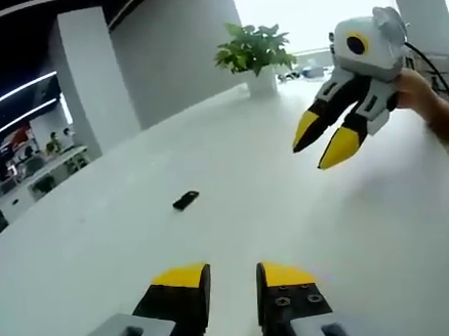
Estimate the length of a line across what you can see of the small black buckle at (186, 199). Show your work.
Real size ≈ 4.4 cm
Edges: (174, 209), (197, 191)
Size in pixels = √((197 - 174)² + (209 - 191)²) = 29 px
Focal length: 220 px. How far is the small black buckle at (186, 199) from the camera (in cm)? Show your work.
Depth = focal length × real size / size in pixels = 220 × 4.4 / 29 = 33.4 cm
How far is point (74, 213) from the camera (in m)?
0.39
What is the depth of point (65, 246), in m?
0.28
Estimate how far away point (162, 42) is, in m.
2.68
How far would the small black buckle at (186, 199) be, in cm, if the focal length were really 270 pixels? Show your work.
Depth = focal length × real size / size in pixels = 270 × 4.4 / 29 = 41.0 cm
